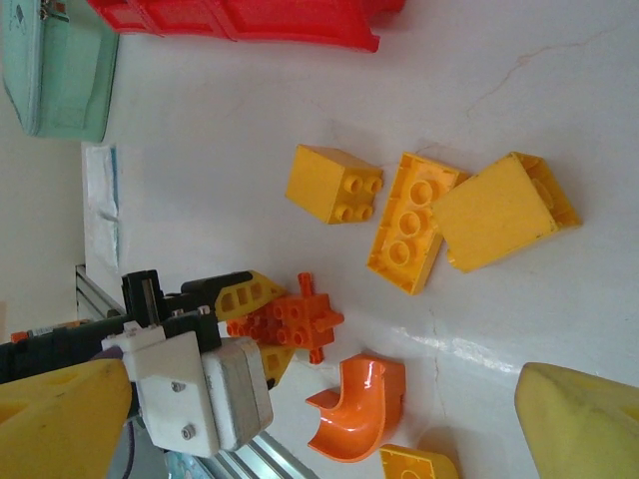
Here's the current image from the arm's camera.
Input: If the yellow brick located at (406,243) and the boxy yellow block located at (513,205) swapped places, which one would move rightward in the picture, the yellow brick located at (406,243) or the boxy yellow block located at (513,205)?
Output: the yellow brick
Input: Would shifting the yellow brick located at (406,243) to the left, in the camera's view, reduce its clearance from the boxy yellow block located at (513,205)?
Output: no
